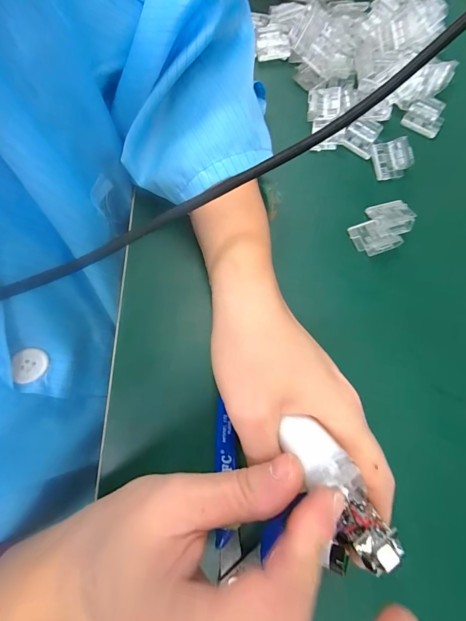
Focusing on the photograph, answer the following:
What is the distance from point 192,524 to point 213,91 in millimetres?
219

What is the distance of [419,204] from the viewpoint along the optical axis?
0.809 feet

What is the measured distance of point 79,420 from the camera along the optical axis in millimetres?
216

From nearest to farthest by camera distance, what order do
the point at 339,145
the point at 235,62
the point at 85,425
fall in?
the point at 235,62 → the point at 85,425 → the point at 339,145

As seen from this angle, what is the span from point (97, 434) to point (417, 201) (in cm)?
29.9

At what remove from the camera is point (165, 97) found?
0.168m

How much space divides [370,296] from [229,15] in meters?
0.211

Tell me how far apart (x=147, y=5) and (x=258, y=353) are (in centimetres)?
18.4

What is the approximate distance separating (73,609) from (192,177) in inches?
8.33

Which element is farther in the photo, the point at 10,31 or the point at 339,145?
the point at 339,145

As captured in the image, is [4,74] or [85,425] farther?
[85,425]

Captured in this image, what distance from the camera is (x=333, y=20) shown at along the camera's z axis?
9.44 inches

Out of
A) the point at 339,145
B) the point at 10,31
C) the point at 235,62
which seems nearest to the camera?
the point at 10,31

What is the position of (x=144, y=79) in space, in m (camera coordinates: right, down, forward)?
(-0.051, -0.134, 0.164)

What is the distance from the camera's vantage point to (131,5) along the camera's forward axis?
0.143 meters

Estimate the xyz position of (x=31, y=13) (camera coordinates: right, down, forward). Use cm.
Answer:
(-8.1, -12.1, 10.9)

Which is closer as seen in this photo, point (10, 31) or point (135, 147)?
point (10, 31)

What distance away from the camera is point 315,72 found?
0.818ft

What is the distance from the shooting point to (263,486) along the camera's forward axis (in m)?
0.135

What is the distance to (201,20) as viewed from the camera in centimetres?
14.8

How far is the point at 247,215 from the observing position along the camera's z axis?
0.167 metres

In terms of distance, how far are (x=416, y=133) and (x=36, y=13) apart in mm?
271

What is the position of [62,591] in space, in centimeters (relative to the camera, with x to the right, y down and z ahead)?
(-7.3, 11.7, 14.2)
